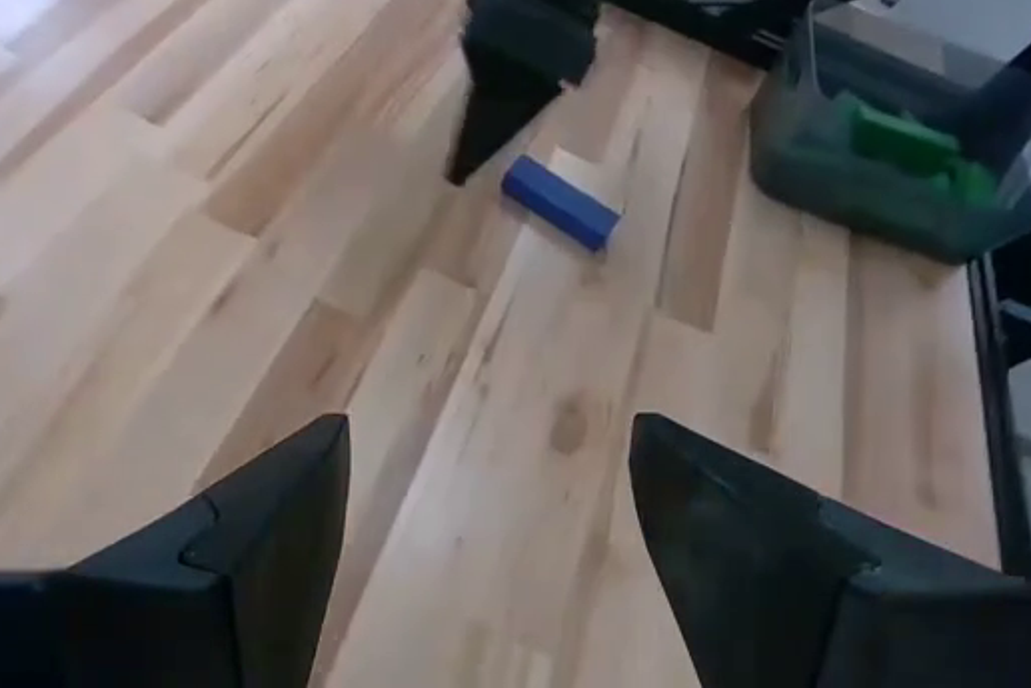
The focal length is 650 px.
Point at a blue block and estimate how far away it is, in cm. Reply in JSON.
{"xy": [534, 187], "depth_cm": 41.0}
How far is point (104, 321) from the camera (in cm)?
31.8
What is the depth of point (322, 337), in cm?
33.9
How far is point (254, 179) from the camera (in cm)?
38.2
